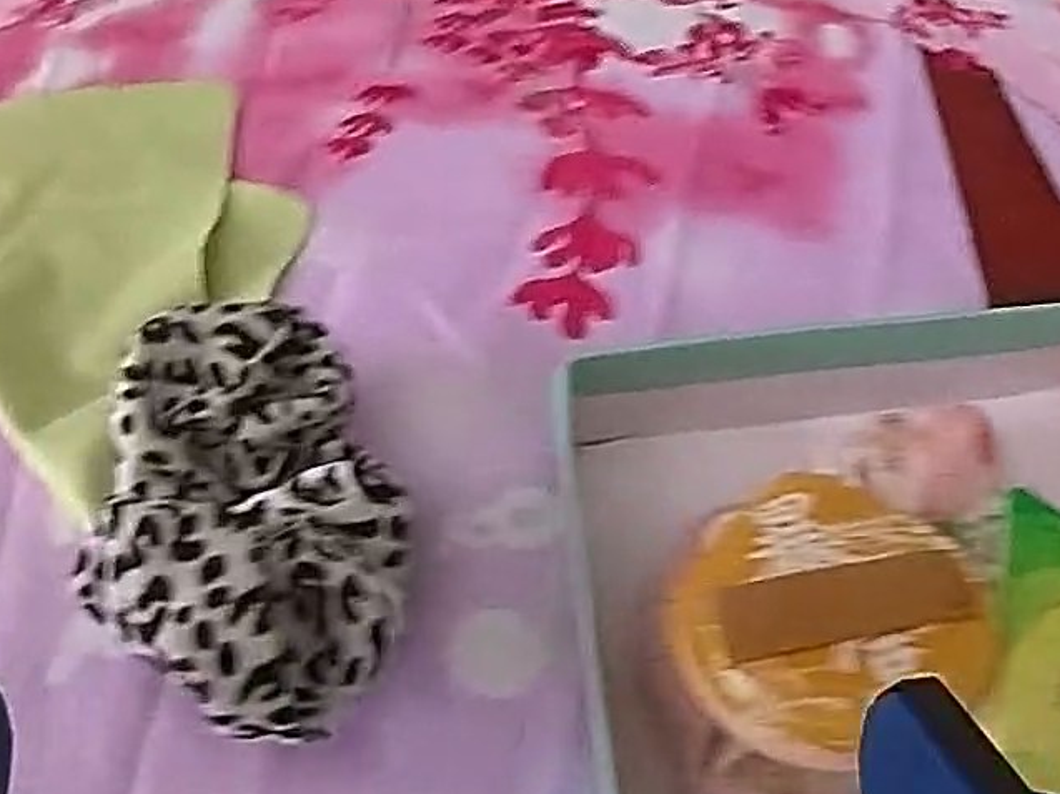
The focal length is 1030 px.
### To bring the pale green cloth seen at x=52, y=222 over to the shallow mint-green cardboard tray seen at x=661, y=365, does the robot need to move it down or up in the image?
down

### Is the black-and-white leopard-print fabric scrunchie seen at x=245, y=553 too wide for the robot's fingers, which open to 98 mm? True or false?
false

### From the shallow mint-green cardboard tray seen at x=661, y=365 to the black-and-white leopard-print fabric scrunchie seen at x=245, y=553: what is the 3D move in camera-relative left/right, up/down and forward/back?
left 75 mm; down 30 mm; back 40 mm

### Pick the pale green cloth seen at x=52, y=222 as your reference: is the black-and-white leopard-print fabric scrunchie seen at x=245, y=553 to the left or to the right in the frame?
right

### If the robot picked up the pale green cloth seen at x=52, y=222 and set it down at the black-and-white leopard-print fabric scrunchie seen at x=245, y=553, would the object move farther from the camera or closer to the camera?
closer

